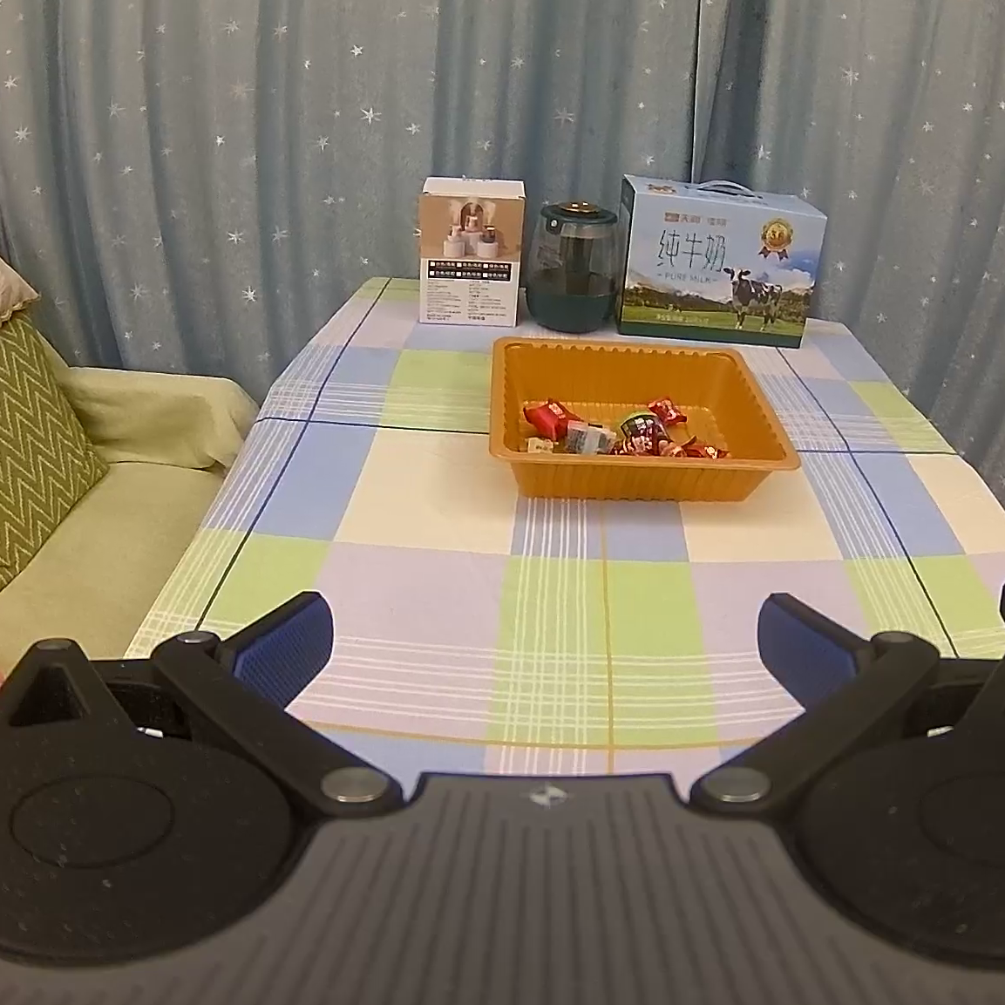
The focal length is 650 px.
Of the two, the jar and the checked table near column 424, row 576, the farther is the jar.
Between the checked table and the orange tray near column 641, row 482, the distance is 21 cm.
The orange tray measures 28 cm across.
